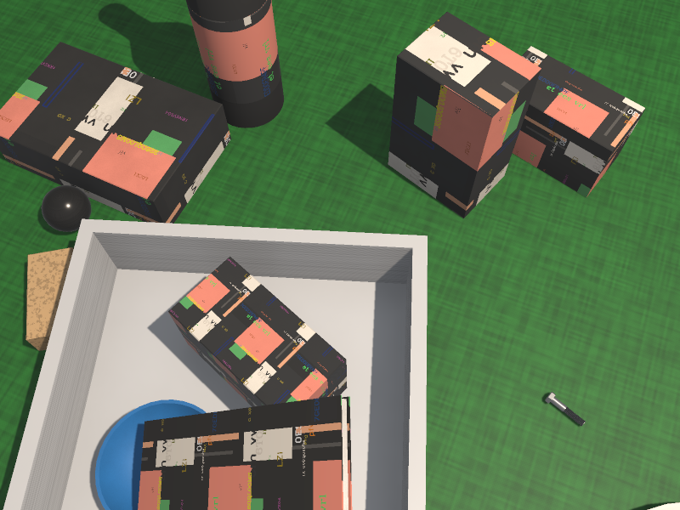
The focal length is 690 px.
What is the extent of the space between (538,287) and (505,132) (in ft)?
0.496

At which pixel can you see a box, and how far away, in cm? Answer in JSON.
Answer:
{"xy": [573, 124], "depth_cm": 63.9}

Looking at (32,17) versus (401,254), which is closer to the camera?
(401,254)

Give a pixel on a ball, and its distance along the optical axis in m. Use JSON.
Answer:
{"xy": [65, 207], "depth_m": 0.650}

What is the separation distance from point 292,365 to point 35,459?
0.201 m

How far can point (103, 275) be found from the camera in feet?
2.058

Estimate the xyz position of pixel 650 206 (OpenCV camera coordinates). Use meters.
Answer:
(0.308, -0.049, 0.689)

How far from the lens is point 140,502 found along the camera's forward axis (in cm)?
53.0

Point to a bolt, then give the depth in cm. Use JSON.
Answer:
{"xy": [563, 408], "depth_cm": 59.0}

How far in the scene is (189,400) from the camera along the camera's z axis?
60.3cm

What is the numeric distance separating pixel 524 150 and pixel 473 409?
10.67 inches

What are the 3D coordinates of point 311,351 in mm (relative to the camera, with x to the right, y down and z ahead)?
(-22, 75, 540)

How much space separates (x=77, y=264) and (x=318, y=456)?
0.934 feet

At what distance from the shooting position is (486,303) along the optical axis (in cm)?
64.4

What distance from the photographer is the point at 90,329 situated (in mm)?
604

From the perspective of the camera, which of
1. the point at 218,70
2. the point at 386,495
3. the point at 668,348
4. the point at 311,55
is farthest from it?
the point at 311,55

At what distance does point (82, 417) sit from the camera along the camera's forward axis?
0.597 m

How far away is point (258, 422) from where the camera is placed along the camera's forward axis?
46.8cm

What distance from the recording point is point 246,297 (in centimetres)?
56.2

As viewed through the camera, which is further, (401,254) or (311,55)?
(311,55)
